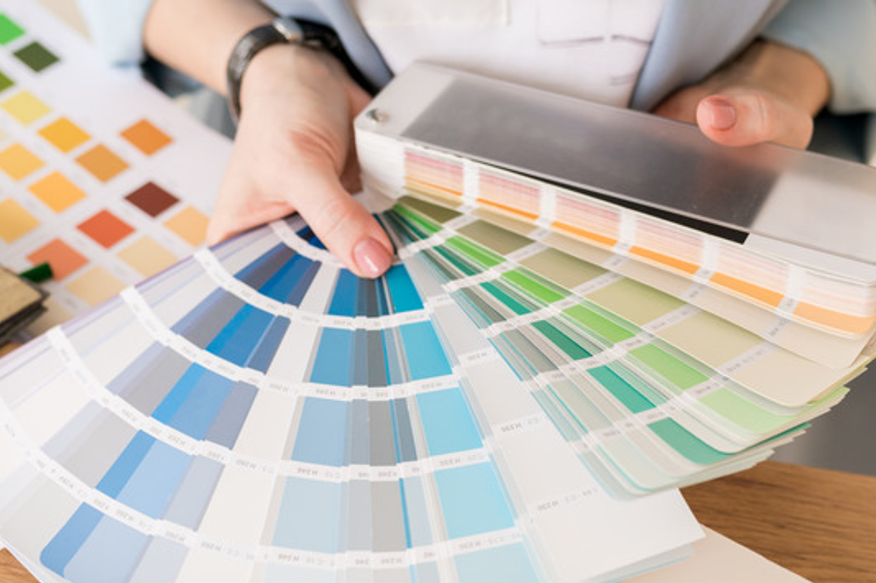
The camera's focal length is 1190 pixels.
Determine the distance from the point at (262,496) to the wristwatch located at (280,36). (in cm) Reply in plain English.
I get 16.6 cm.
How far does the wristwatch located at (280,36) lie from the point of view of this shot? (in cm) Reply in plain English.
36.7 cm from the camera.
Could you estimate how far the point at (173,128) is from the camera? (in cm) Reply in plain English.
It's 37.3 cm away.
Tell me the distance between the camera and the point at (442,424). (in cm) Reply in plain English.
It's 27.2 cm away.
